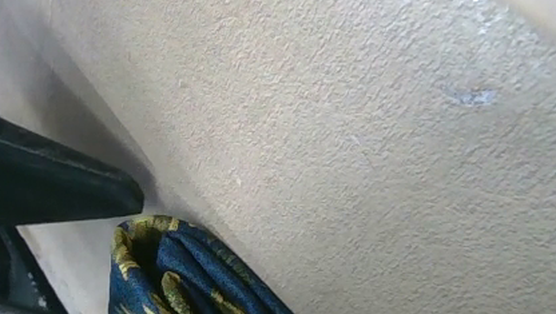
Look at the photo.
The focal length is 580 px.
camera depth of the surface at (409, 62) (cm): 9.1
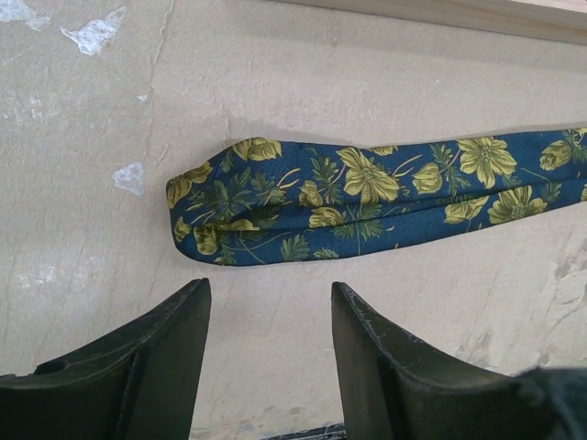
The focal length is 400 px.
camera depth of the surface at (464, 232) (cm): 27.1
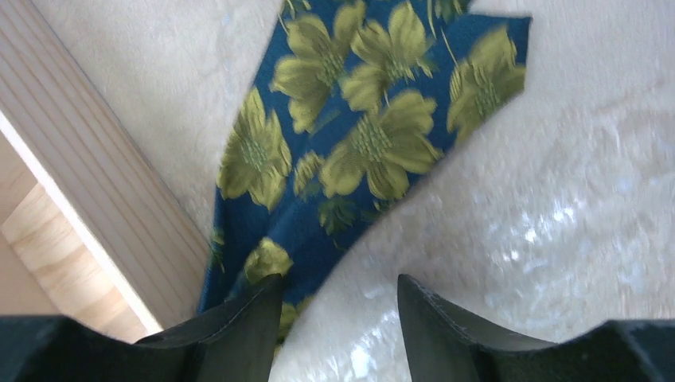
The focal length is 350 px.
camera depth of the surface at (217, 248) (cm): 15.2
